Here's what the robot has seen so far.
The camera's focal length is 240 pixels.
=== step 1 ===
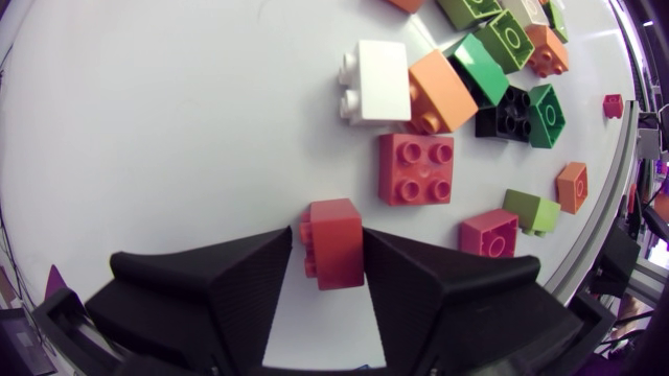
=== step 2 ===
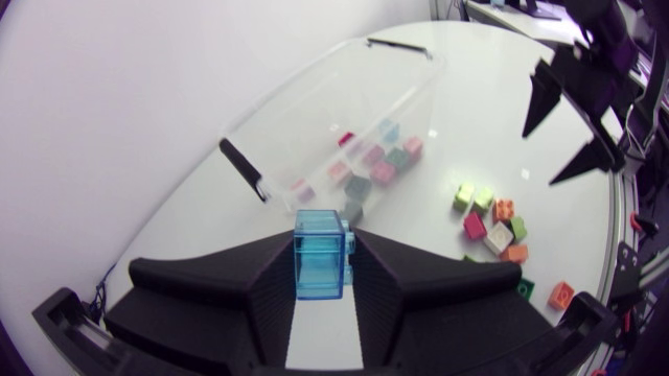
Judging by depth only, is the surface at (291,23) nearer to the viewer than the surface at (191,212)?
no

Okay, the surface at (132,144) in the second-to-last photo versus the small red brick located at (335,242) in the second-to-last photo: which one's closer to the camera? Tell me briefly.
Should be the small red brick located at (335,242) in the second-to-last photo.

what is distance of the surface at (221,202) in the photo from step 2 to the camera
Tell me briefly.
It's roughly 499 millimetres from the lens.

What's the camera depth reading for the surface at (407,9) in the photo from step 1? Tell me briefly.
I'd estimate 102 millimetres.

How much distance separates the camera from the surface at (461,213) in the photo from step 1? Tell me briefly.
The surface at (461,213) in the photo from step 1 sits about 121 millimetres away.

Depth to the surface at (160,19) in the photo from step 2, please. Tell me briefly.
It's roughly 386 millimetres from the lens.

